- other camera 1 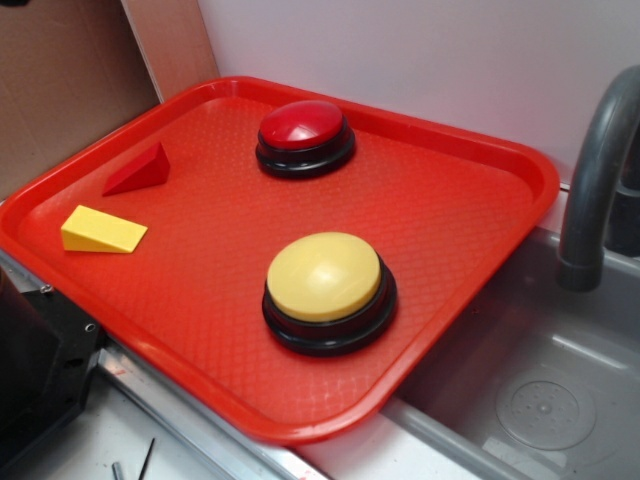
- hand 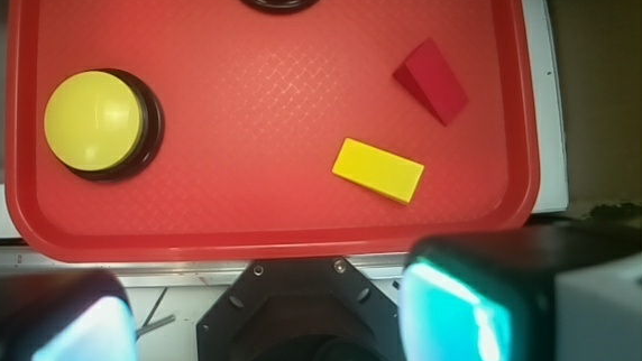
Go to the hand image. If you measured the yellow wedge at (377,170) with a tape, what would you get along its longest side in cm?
6.1
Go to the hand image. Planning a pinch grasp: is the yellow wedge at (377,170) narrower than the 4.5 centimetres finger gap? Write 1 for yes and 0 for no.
1
